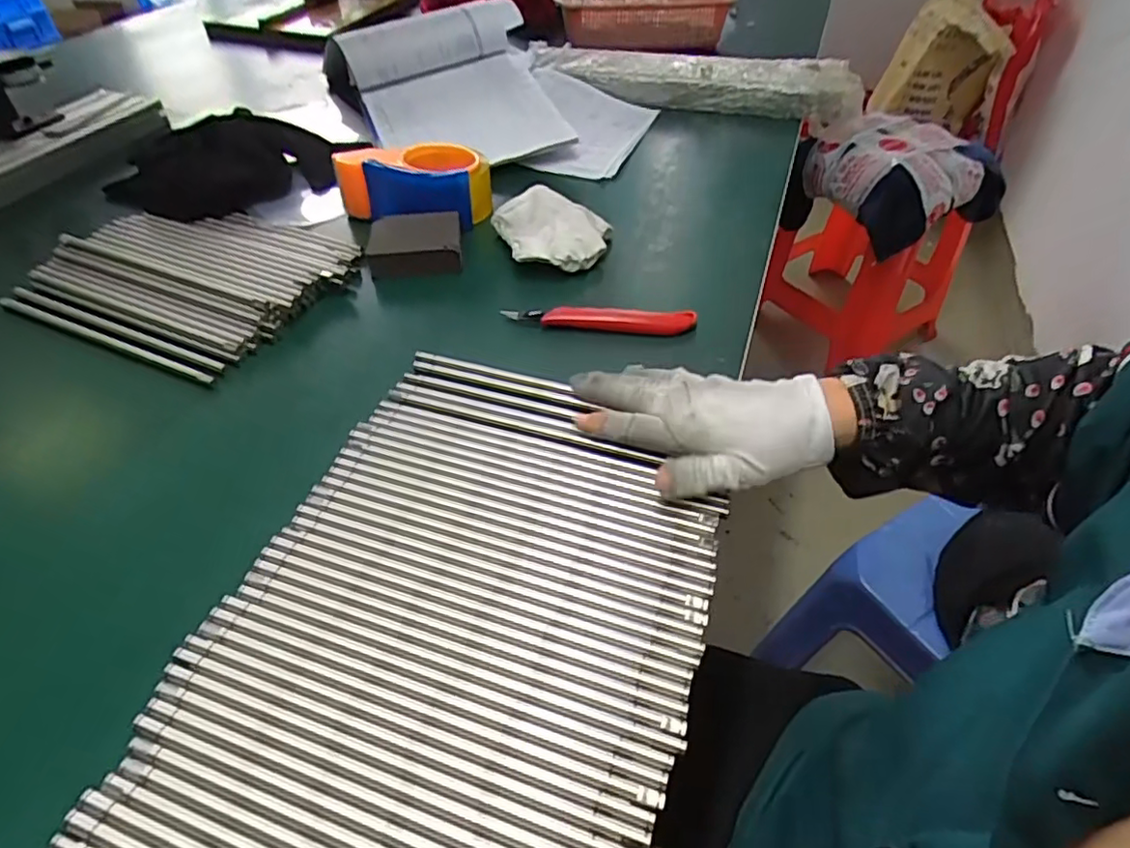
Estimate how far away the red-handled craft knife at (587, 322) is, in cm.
49.6
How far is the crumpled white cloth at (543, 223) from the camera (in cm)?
57.2
